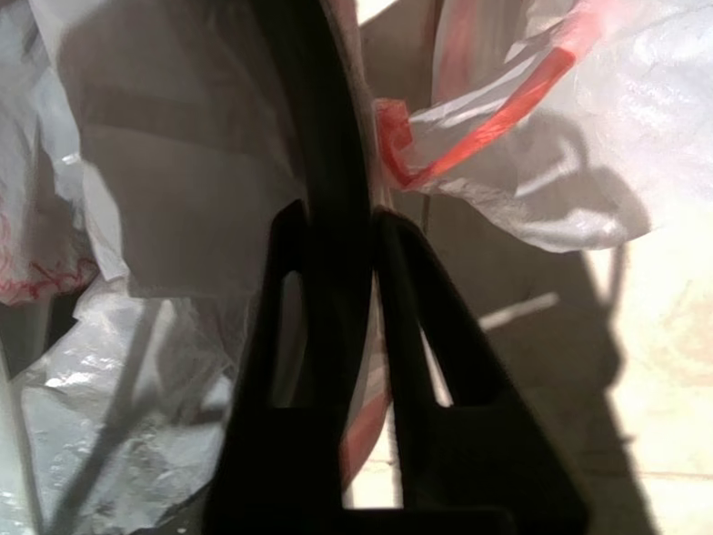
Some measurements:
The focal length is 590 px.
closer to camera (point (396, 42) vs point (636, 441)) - point (396, 42)
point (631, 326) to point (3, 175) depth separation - 261 mm
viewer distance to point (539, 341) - 437 mm
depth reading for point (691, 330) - 432 mm
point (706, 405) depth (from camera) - 458 mm
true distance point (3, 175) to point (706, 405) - 483 mm
